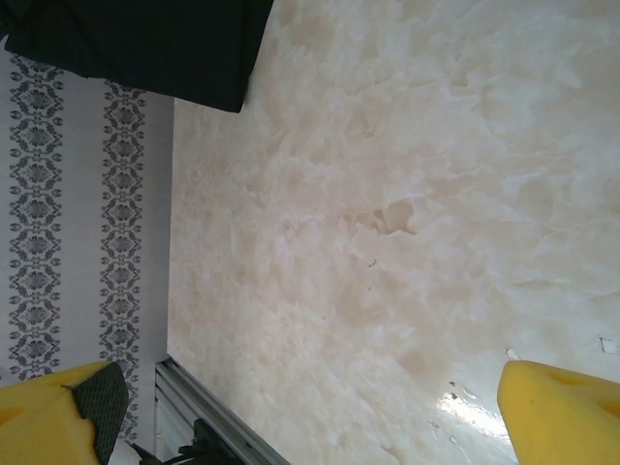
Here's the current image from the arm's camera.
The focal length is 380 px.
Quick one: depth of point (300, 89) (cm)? I'd estimate 40.3 cm.
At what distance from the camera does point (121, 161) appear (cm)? About 70.1 cm.
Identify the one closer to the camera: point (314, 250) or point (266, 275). Point (314, 250) is nearer.
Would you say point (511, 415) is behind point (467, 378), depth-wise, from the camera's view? no
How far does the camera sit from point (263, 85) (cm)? 46.0 cm, roughly.
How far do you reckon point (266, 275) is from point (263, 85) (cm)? Roughly 22.9 cm.
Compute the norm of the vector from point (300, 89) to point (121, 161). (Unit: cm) Around 45.2 cm.
